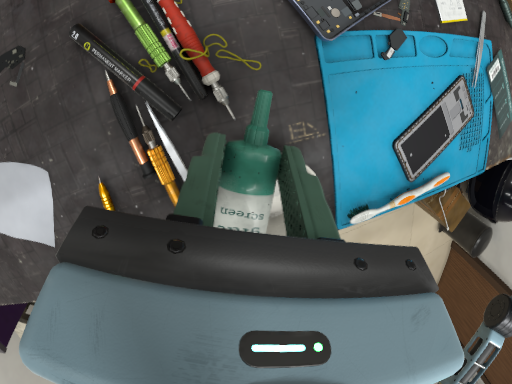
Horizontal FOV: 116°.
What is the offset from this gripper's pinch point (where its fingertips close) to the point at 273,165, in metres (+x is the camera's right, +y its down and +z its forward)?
(0.012, 0.008, -0.008)

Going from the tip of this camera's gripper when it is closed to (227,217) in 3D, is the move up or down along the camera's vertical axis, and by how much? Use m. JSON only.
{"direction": "down", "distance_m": 0.039}

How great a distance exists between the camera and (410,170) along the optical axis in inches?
11.29

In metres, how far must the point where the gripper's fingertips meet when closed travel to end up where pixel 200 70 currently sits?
0.10

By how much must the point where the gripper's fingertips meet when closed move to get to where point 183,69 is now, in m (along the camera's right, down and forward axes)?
(-0.060, -0.083, 0.044)

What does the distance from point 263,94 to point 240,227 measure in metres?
0.08

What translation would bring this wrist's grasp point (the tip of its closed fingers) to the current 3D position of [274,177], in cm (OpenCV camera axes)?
(1.3, 1.4, -0.3)

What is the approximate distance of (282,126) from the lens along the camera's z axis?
24.3cm

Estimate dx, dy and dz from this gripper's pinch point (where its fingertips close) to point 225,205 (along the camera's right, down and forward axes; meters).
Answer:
(-0.016, 0.031, 0.002)

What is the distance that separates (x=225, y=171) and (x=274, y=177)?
2.9 cm

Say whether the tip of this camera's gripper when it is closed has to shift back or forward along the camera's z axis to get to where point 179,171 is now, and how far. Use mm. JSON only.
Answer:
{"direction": "forward", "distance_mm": 89}

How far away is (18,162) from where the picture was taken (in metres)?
0.20

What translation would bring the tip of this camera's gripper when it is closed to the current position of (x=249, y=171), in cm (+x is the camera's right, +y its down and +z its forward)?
(-0.1, 1.2, -1.0)

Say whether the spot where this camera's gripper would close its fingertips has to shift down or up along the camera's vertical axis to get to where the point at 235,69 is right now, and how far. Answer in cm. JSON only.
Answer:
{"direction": "up", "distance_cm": 8.8}

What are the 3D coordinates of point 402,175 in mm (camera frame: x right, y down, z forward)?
(191, -22, 293)

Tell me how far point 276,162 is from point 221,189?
0.04 meters

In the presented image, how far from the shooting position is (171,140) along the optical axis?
0.23m

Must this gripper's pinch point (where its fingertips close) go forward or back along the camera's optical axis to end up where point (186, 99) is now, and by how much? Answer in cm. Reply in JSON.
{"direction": "forward", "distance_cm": 6.4}

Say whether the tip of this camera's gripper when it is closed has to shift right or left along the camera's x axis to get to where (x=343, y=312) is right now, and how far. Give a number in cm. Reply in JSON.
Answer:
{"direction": "right", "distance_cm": 2.3}

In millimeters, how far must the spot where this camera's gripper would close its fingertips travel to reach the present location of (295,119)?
111
